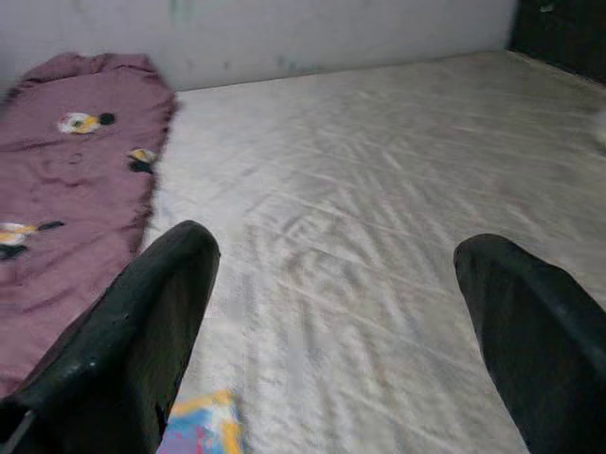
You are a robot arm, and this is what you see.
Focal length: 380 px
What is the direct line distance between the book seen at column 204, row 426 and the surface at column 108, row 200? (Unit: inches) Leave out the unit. 20.0
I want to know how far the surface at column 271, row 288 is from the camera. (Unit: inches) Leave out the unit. 22.4
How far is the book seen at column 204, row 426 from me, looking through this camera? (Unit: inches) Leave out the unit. 16.4
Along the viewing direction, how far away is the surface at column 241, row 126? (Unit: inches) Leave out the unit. 40.8
